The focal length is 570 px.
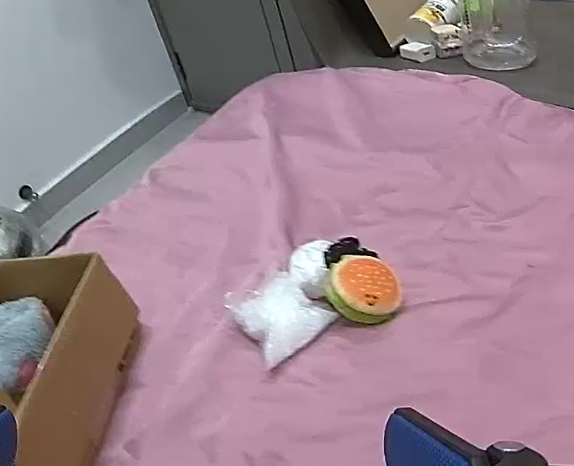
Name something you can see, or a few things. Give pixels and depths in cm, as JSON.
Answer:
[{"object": "fluffy blue plush", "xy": [8, 338], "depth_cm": 42.7}, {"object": "burger plush", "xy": [364, 288], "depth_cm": 42.8}, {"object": "white plastic bag", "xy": [279, 323], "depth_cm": 44.3}, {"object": "open cardboard box", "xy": [75, 411], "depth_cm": 38.2}]

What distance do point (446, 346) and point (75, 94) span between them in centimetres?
147.1

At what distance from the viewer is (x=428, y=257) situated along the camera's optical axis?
1.590ft

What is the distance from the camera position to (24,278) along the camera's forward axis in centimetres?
48.2

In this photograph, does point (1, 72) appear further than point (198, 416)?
Yes

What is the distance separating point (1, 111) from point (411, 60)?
110.7cm

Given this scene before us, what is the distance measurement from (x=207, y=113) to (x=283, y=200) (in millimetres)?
1372

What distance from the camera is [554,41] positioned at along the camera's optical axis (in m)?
0.819

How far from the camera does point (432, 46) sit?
861 millimetres

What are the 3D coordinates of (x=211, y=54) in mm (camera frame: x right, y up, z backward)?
(-219, 553, -1712)

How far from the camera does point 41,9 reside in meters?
1.414

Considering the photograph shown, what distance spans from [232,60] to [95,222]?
1.134 m

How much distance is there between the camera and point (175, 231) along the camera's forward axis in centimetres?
60.6

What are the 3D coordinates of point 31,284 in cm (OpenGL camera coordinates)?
(-23.1, -4.6, -48.6)

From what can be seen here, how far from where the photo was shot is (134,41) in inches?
66.58

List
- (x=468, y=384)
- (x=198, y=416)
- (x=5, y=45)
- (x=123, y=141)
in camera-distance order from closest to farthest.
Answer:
(x=468, y=384)
(x=198, y=416)
(x=5, y=45)
(x=123, y=141)

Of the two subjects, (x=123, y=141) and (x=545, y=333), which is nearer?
(x=545, y=333)

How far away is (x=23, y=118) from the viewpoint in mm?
1468
